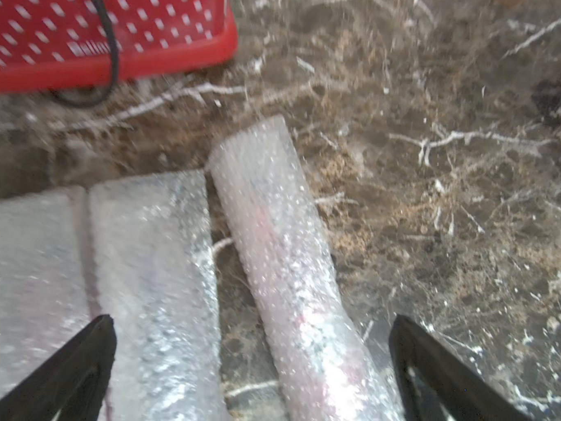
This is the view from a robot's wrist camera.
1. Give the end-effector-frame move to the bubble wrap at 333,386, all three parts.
0.055m to the right, 0.117m down, 0.044m forward.
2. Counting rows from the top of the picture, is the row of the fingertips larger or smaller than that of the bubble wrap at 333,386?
Smaller.
